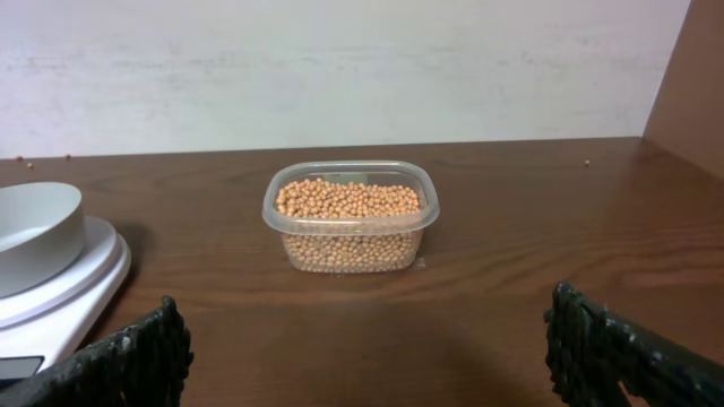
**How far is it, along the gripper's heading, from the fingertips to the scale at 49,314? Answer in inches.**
about 5.8 inches

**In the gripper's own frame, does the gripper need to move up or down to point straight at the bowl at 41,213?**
down

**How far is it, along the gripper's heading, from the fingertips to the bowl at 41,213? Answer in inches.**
about 9.1 inches

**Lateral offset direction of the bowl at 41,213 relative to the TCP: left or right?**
left

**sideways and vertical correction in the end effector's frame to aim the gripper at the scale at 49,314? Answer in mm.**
242 millimeters to the left, 127 millimeters down

